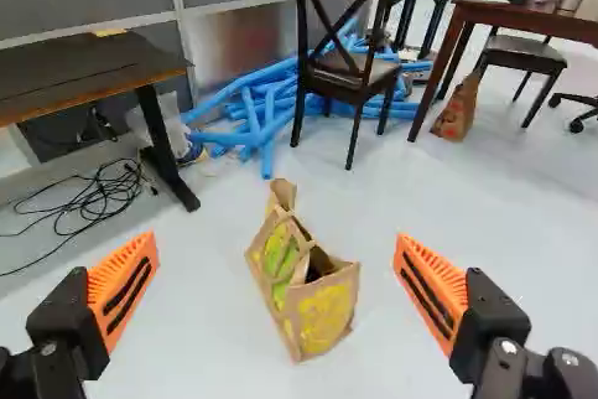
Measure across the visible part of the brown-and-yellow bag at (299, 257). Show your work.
True span ~ 49.6 cm
Edge pixels: (271, 196), (339, 341)
Span in pixels = sqrt((339 - 271)**2 + (341 - 196)**2) = 160 px
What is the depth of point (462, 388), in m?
0.85
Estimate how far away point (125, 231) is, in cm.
127.6
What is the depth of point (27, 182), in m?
1.40
